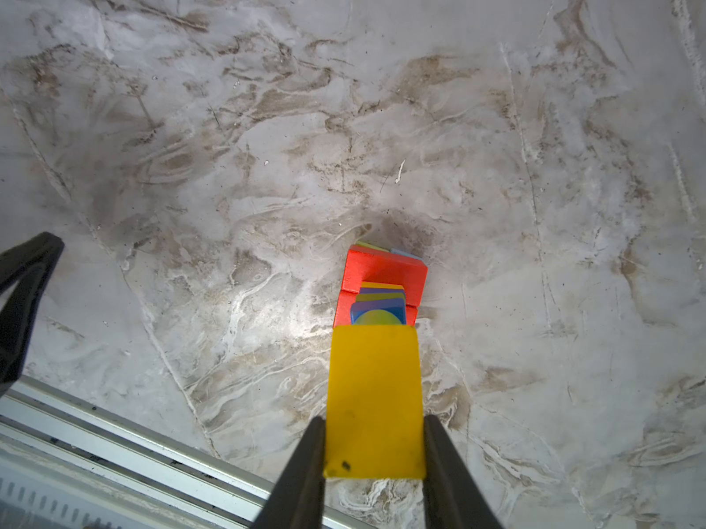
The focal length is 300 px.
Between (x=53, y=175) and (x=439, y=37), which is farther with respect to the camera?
(x=53, y=175)

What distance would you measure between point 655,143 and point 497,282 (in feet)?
0.54

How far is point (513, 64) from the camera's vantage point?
22.4cm

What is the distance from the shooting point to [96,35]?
0.801 ft

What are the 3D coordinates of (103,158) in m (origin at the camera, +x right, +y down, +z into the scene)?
(-0.206, -0.082, 0.261)

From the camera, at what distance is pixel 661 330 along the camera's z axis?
251mm

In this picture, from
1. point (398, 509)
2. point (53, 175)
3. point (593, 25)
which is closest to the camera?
point (593, 25)

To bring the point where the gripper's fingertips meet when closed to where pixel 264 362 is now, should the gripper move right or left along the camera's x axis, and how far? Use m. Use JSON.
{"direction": "left", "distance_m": 0.088}

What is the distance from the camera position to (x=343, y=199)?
0.25 meters

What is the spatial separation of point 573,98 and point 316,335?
285 millimetres

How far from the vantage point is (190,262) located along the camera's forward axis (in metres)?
0.27

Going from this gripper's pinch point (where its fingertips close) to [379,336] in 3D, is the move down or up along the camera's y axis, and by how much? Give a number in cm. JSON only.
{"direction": "up", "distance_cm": 2.7}

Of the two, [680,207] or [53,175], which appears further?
[53,175]

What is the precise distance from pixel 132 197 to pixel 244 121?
114mm

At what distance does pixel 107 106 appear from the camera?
253 millimetres

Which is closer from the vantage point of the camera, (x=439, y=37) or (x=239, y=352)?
(x=439, y=37)

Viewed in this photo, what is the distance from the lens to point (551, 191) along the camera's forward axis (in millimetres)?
238

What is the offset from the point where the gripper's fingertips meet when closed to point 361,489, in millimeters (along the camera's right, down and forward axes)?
(3, 164, 206)

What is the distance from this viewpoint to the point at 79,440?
1.023ft

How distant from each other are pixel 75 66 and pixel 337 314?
10.85 inches

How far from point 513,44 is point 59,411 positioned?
1.667ft

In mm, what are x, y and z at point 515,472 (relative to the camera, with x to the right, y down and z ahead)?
(163, 195, 286)

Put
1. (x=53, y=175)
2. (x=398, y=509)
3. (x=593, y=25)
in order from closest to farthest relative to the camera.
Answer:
(x=593, y=25) < (x=53, y=175) < (x=398, y=509)

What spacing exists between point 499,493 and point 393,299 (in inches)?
10.36

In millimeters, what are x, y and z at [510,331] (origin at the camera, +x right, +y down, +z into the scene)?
(144, 58, 261)

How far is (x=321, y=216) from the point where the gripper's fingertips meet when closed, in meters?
0.19

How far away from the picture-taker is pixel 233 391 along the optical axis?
291 millimetres
